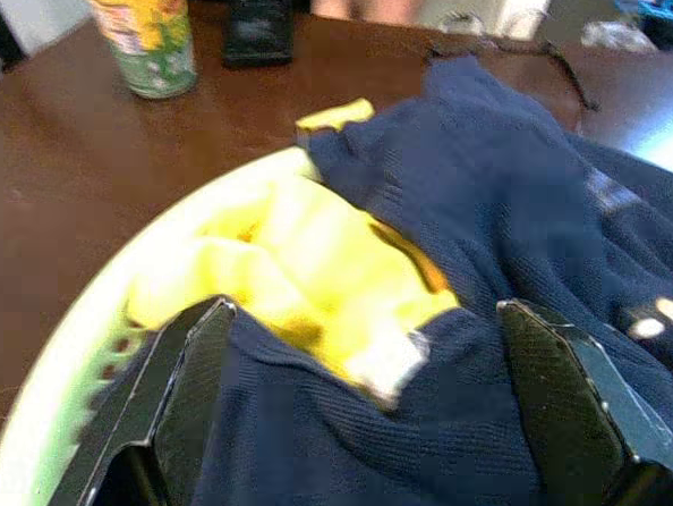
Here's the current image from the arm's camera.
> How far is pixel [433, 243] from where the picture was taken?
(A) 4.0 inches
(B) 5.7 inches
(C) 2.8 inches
B
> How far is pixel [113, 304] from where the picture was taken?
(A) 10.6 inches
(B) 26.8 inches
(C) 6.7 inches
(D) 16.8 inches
C
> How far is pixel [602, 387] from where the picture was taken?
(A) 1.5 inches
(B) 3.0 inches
B
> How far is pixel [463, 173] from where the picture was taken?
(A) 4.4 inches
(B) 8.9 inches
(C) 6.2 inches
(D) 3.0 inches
C
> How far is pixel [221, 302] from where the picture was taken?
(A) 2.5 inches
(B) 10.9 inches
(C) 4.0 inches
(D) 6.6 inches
C
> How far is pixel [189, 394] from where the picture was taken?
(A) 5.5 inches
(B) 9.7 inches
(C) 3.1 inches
C
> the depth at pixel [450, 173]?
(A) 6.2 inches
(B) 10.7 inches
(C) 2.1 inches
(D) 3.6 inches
A
